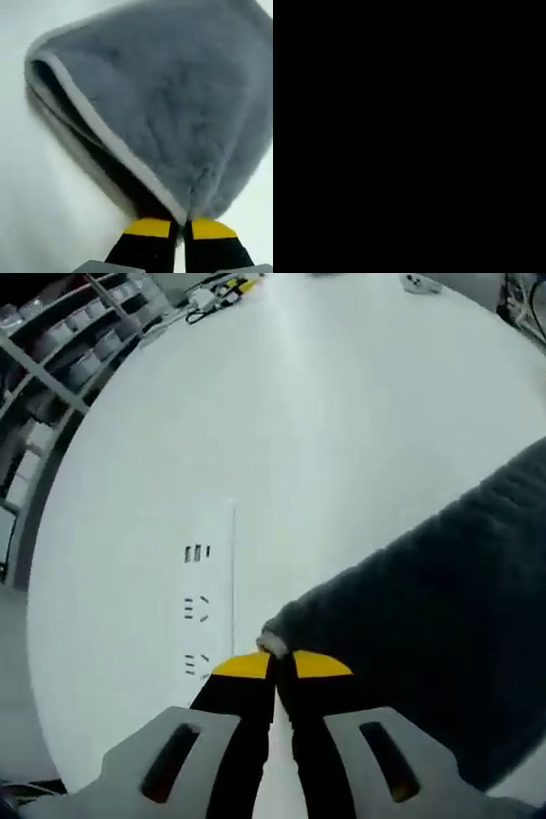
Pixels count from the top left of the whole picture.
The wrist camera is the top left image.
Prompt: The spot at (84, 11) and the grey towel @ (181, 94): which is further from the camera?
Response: The spot at (84, 11).

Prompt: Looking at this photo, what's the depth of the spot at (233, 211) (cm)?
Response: 13.5 cm.

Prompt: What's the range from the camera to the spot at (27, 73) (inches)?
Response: 4.8 in.

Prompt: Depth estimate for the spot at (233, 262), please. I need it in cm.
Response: 5.9 cm.

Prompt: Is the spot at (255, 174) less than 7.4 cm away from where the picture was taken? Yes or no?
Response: No.

